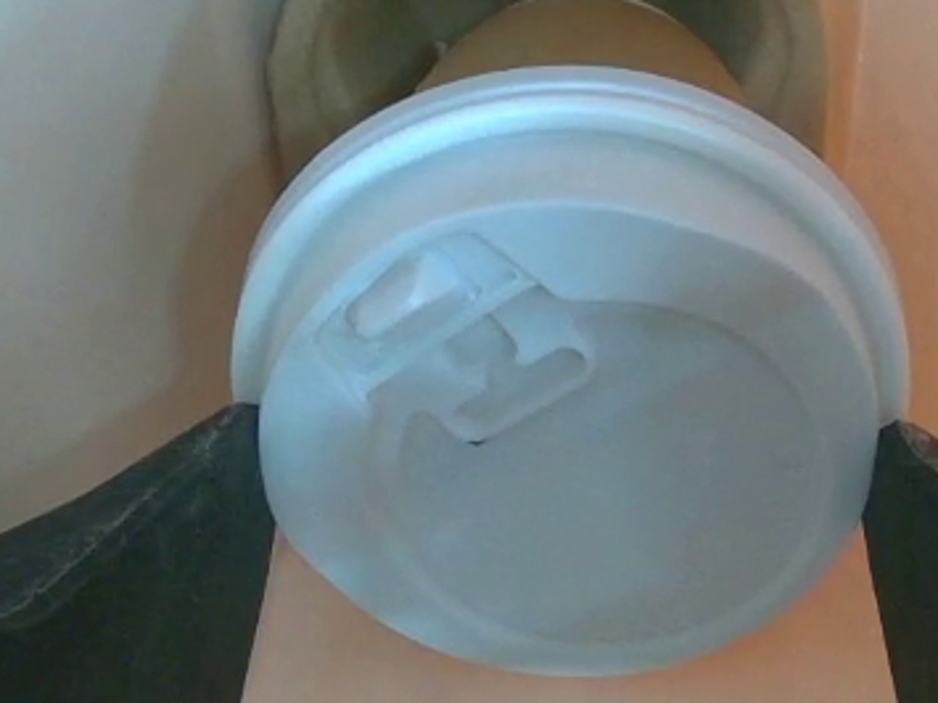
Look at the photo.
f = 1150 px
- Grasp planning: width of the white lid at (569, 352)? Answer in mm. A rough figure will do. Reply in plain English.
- That'd be about 83 mm.
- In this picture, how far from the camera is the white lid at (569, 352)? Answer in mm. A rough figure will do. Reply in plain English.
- The camera is 134 mm from the white lid at (569, 352).
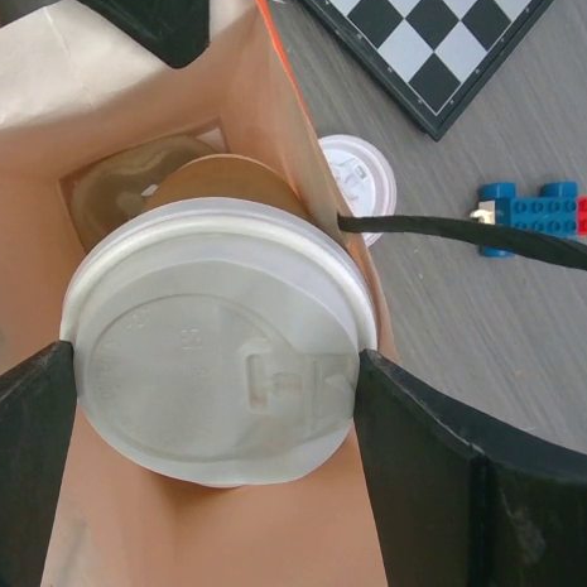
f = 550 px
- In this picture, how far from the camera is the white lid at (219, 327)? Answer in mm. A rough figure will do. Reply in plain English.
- The camera is 133 mm from the white lid at (219, 327).
